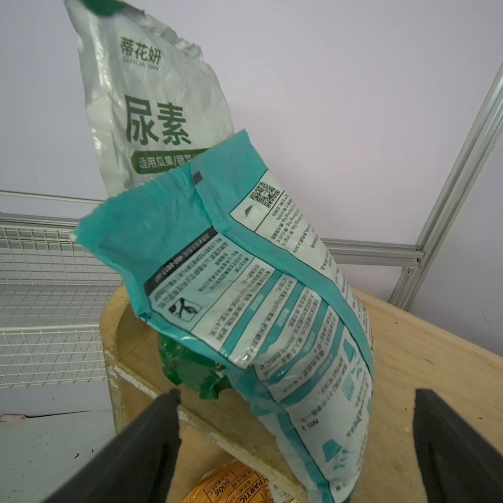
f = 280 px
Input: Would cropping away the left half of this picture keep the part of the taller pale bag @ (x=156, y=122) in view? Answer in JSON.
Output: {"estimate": "no"}
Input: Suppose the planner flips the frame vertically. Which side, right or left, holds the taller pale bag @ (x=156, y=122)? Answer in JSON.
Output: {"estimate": "left"}
